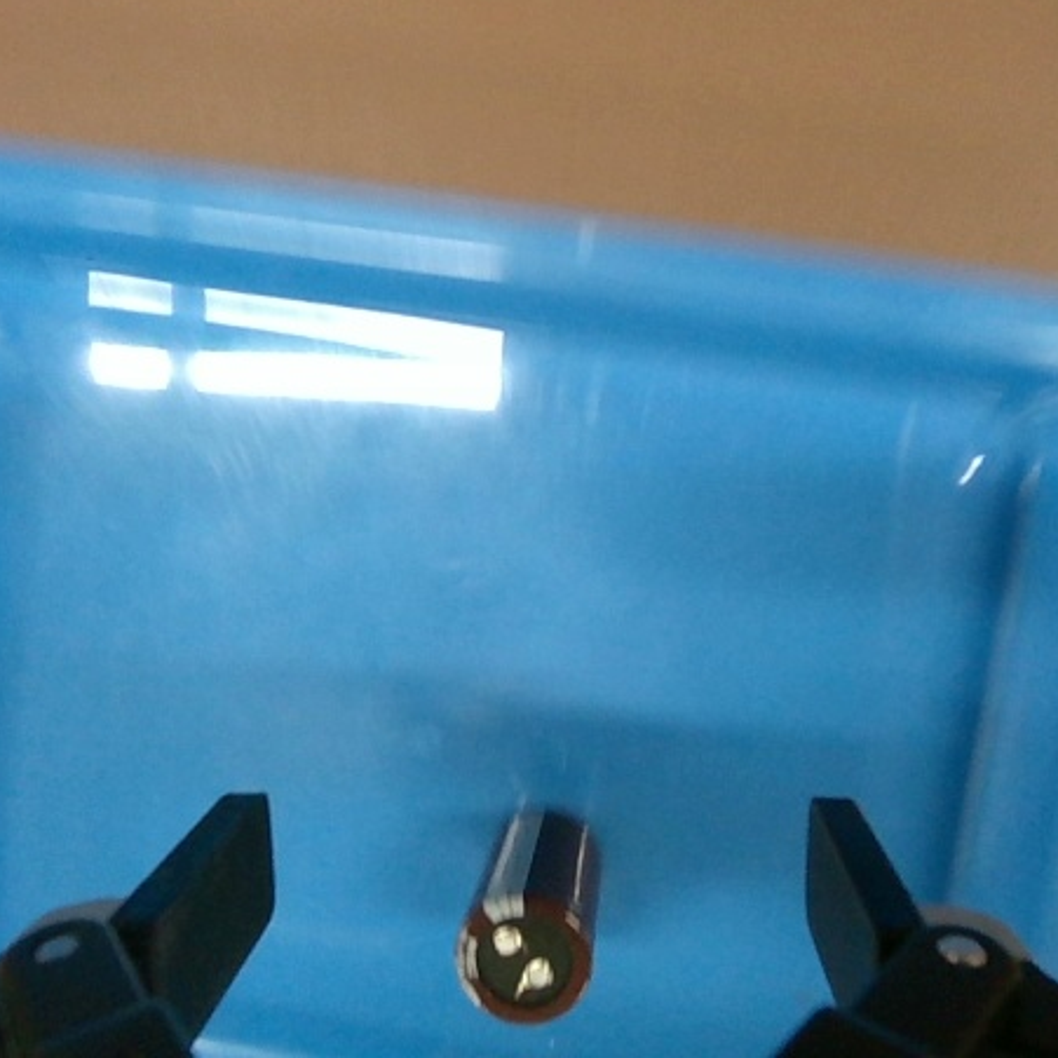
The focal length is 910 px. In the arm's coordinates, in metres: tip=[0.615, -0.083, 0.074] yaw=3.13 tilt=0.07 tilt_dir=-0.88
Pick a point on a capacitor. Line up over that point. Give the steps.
Capacitor: at (531, 920)
Where the gripper would land: (570, 728)
Offset right in the picture ≈ -0.006 m
Offset up in the picture ≈ -0.028 m
Picture right, in the arm's axes = (cos(yaw), sin(yaw)) = (cos(3.13), sin(3.13)) = (-1.000, 0.012)
Picture up, in the arm's axes = (-sin(yaw), cos(yaw)) = (-0.012, -1.000)
Move = offset right * picture right + offset up * picture up = -0.006 * (-1.000, 0.012) + (-0.028) * (-0.012, -1.000) = (0.006, 0.028) m
New position = tip + move = (0.615, -0.083) + (0.006, 0.028) = (0.621, -0.055) m
Distance to move = sqrt(0.006^2 + 0.028^2) = 0.029 m
Lined up before the move (within 0.02 m)? 0.029 >= 0.02, so no
